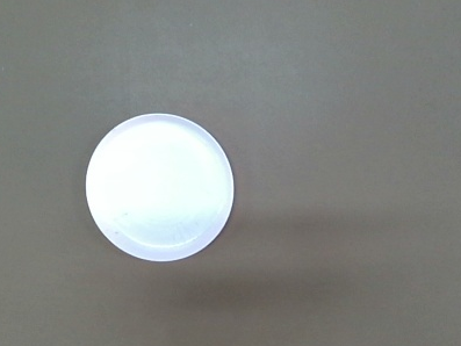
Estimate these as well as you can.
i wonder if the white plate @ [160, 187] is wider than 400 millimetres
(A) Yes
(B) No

B

